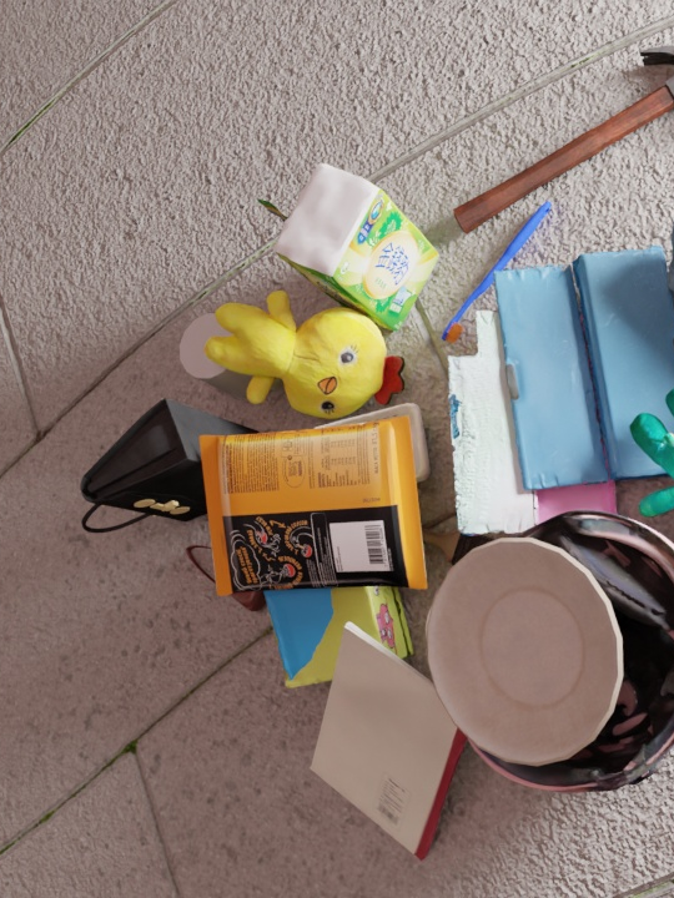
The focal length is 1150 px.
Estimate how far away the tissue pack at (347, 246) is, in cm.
119.3
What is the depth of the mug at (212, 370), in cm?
127.3
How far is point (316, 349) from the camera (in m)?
1.162
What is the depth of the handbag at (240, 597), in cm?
126.5
